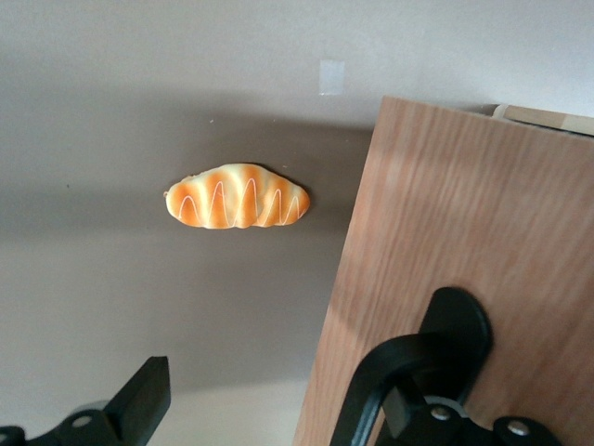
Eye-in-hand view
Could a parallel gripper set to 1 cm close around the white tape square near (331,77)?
nope
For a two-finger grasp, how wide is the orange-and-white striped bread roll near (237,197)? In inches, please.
About 2.3 in, judging by the image.
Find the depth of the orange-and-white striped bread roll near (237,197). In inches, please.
It's about 12.7 in away.
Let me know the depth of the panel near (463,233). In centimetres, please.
Roughly 13.8 cm.
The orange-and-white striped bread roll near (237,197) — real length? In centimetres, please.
It's 13.4 cm long.
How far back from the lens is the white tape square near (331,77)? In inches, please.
It's about 13.4 in away.
